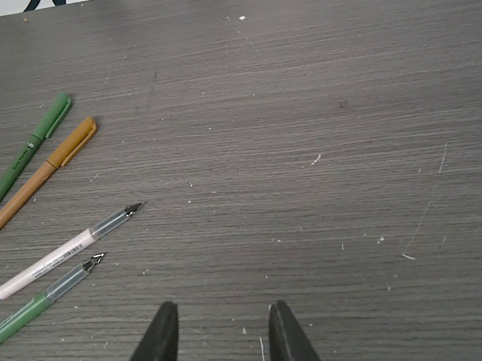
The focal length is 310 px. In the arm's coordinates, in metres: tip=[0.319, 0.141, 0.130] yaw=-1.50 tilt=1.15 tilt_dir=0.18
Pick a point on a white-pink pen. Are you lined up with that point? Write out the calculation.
White-pink pen: pixel (69, 250)
Spot straight below the gripper: (270, 357)
Gap right in the image ≈ -0.151 m
Gap up in the image ≈ 0.070 m
Image right, in the arm's axes = (cos(yaw), sin(yaw)) = (cos(-1.50), sin(-1.50)) = (0.071, -0.997)
Image up, in the arm's axes = (-sin(yaw), cos(yaw)) = (0.997, 0.071)
Move = gap right × image right + gap up × image up = -0.151 × (0.071, -0.997) + 0.070 × (0.997, 0.071) = (0.059, 0.156) m
New position = tip + move = (0.319, 0.141) + (0.059, 0.156) = (0.378, 0.297) m
Length of the move = √(0.059² + 0.156²) = 0.167 m
Lined up (within 0.02 m)? 0.167 ≥ 0.02, so no
